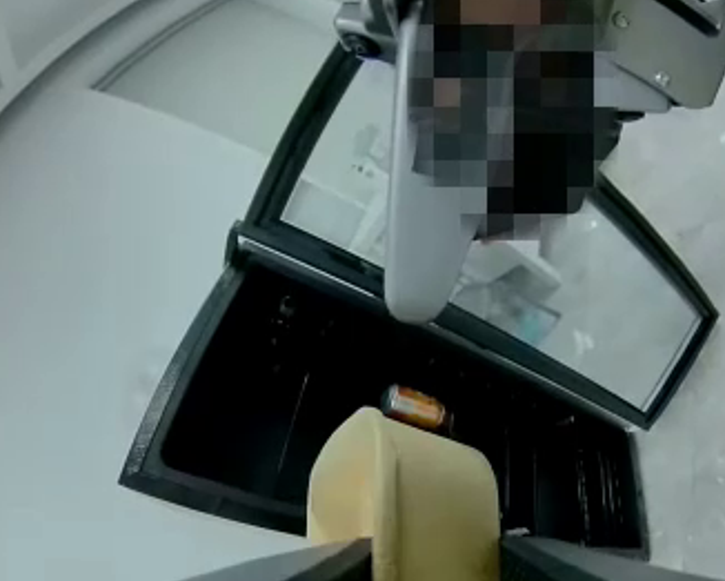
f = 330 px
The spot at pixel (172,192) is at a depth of 1.375 meters.
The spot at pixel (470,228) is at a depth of 0.114 meters.
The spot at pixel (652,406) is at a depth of 0.625 meters.
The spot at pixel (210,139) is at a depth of 1.607 meters.
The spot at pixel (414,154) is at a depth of 0.104 meters.
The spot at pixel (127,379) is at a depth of 0.947 meters.
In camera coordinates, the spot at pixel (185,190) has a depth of 1.402 meters.
